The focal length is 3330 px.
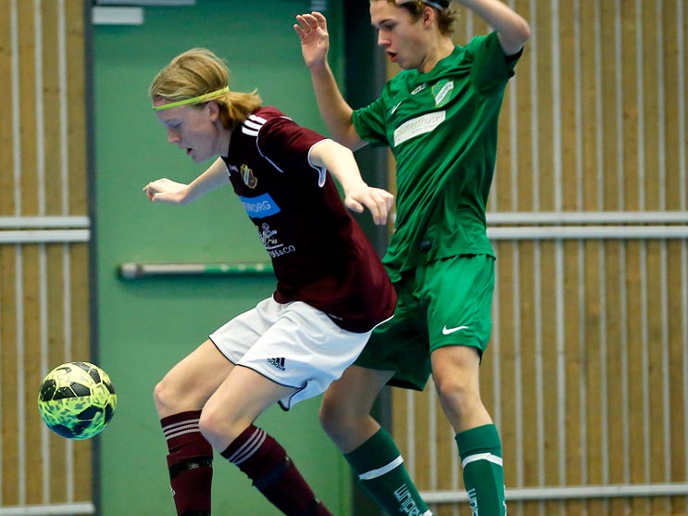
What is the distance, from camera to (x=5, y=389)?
1832 centimetres

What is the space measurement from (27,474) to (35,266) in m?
1.15

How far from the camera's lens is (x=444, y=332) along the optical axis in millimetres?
10367

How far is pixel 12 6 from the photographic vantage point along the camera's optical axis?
18.5 meters

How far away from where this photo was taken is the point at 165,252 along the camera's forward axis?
1943cm

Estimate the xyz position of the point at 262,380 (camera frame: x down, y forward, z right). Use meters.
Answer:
(0.37, 10.10, -0.25)

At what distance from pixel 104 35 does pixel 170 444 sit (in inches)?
355

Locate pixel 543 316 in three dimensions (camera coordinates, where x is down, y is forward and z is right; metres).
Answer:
(0.35, 20.10, 1.20)

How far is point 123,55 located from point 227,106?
30.0 feet

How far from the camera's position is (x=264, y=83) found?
65.2ft

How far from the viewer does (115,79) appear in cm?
1933

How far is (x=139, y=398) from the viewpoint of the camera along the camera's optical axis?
19.2 m

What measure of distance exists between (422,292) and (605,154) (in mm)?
9728

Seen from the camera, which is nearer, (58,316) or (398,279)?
(398,279)

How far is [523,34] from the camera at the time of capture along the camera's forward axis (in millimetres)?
10131

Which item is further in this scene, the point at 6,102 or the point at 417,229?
the point at 6,102

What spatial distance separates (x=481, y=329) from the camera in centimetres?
1044

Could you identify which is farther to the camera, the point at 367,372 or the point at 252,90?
the point at 252,90

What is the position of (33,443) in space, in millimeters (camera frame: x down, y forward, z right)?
(1023, 18399, -1714)

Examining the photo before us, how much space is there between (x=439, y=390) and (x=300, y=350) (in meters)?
0.51

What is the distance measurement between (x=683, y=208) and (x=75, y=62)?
416 centimetres
